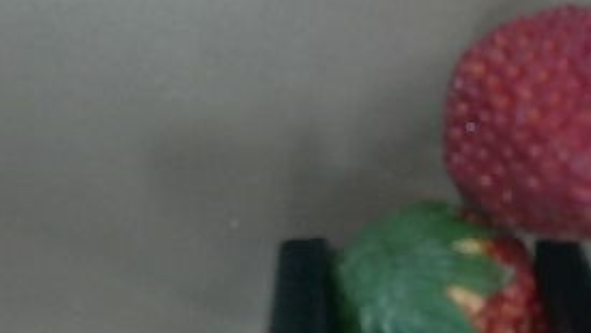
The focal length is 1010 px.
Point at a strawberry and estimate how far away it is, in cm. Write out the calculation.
Position in the image: (441, 314)
Endpoints: (340, 316), (544, 316)
Span in the image = 544 - 340 = 204 px
Actual span ≈ 2.7 cm
Distance = focal length · actual span / span in the image = 1010 · 2.7 / 204 = 13.4 cm
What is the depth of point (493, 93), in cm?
13.1
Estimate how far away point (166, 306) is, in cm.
15.8
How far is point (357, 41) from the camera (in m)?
0.145
